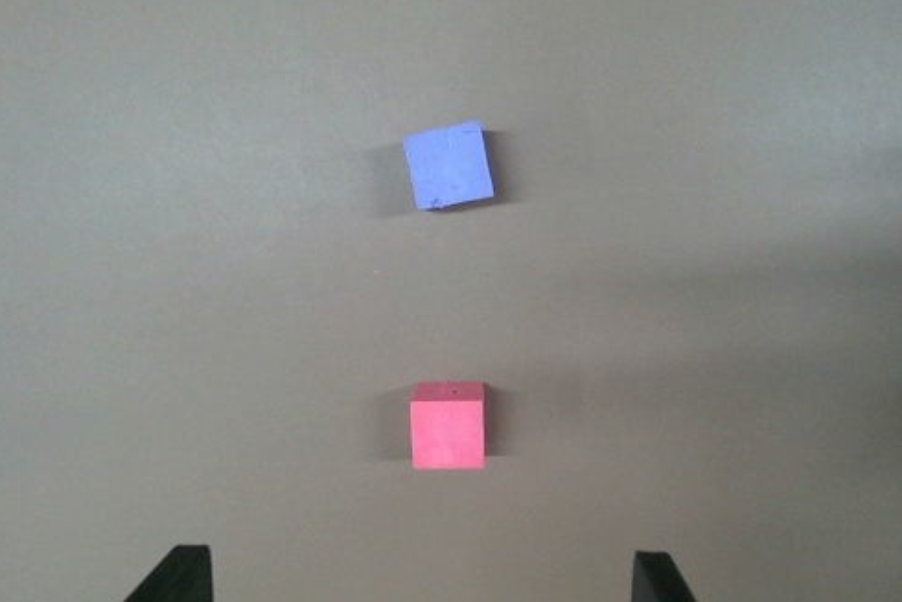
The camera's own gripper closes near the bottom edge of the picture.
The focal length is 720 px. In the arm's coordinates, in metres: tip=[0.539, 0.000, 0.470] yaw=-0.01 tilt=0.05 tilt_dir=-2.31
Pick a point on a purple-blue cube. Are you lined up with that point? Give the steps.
Purple-blue cube: at (451, 170)
Going straight down, the gripper lands at: (473, 327)
Offset right in the image ≈ -0.013 m
Offset up in the image ≈ 0.133 m
Image right, in the arm's axes = (cos(yaw), sin(yaw)) = (cos(-0.01), sin(-0.01)) = (1.000, -0.010)
Image up, in the arm's axes = (-sin(yaw), cos(yaw)) = (0.010, 1.000)
Move = offset right * image right + offset up * image up = -0.013 * (1.000, -0.010) + 0.133 * (0.010, 1.000) = (-0.012, 0.133) m
Goal = tip + move = (0.539, 0.000) + (-0.012, 0.133) = (0.527, 0.133) m
Length of the move = sqrt((-0.012)^2 + 0.133^2) = 0.134 m
Lined up (within 0.02 m)? 0.134 >= 0.02, so no
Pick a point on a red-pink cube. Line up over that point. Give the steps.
Red-pink cube: at (448, 429)
Going straight down, the gripper lands at: (473, 327)
Offset right in the image ≈ -0.021 m
Offset up in the image ≈ -0.077 m
Image right, in the arm's axes = (cos(yaw), sin(yaw)) = (cos(-0.01), sin(-0.01)) = (1.000, -0.010)
Image up, in the arm's axes = (-sin(yaw), cos(yaw)) = (0.010, 1.000)
Move = offset right * image right + offset up * image up = -0.021 * (1.000, -0.010) + (-0.077) * (0.010, 1.000) = (-0.022, -0.077) m
Goal = tip + move = (0.539, 0.000) + (-0.022, -0.077) = (0.517, -0.077) m
Length of the move = sqrt((-0.022)^2 + (-0.077)^2) = 0.080 m
Lined up already (within 0.02 m)? 0.080 >= 0.02, so no
